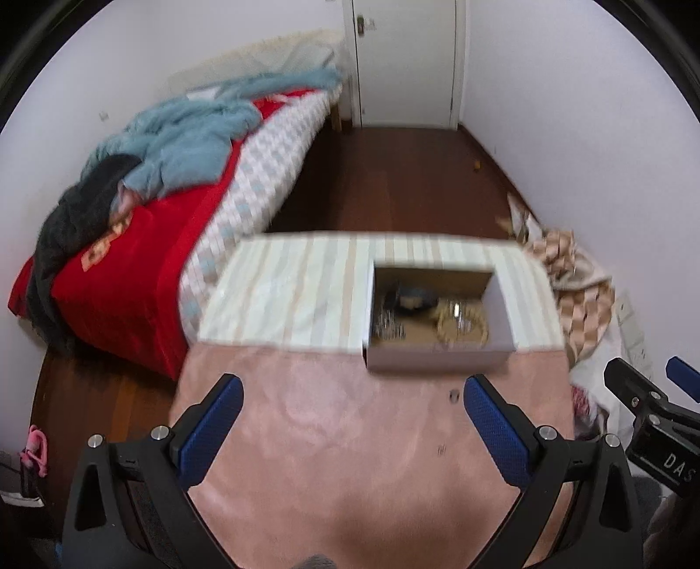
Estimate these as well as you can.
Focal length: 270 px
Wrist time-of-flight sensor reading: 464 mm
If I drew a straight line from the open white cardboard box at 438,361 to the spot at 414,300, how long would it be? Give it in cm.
8.1
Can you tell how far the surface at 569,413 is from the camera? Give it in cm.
25.9
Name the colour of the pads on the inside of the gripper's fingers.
The pads are blue.
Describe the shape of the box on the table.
The box is rectangular.
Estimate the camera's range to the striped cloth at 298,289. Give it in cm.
40.9
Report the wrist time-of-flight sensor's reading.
The wrist time-of-flight sensor reads 464 mm.
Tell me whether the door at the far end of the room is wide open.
No, it's shut.
